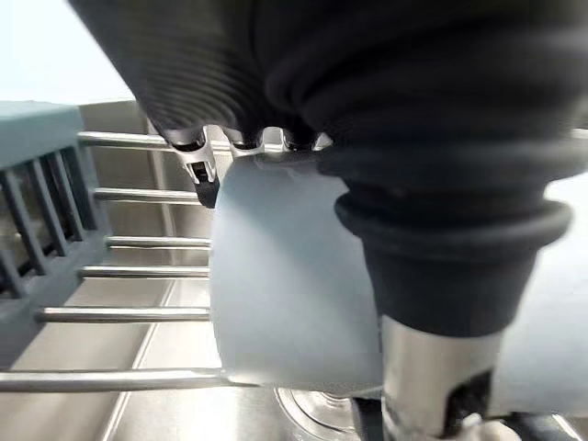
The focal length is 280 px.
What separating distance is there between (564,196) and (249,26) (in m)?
0.086

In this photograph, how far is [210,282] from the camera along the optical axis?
85 millimetres

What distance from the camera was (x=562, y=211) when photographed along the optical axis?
55 mm

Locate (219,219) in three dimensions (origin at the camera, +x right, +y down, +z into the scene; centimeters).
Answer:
(-2.7, -0.3, 8.9)

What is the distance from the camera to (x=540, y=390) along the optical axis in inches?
2.78

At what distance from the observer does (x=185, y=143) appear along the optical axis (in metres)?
0.111

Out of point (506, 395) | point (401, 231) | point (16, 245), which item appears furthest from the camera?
point (16, 245)

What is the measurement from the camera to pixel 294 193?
8.1 cm

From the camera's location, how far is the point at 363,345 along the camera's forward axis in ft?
0.258

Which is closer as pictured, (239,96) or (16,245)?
(239,96)

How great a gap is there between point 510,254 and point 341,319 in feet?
0.136

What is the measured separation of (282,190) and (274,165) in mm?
11

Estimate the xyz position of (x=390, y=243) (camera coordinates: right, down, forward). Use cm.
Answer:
(1.8, 0.3, 5.6)

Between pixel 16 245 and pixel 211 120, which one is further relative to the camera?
pixel 16 245

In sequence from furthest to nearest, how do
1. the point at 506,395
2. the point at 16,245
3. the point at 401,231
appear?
the point at 16,245 → the point at 506,395 → the point at 401,231

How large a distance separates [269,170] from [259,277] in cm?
3.3

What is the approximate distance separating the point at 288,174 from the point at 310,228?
23 mm

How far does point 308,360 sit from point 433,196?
0.175ft

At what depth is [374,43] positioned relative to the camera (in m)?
0.041

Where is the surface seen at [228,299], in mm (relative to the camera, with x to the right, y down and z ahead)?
(-22, 20, 80)

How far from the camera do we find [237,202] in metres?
0.088

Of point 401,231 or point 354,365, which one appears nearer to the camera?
point 401,231

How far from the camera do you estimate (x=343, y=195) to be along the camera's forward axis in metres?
0.070
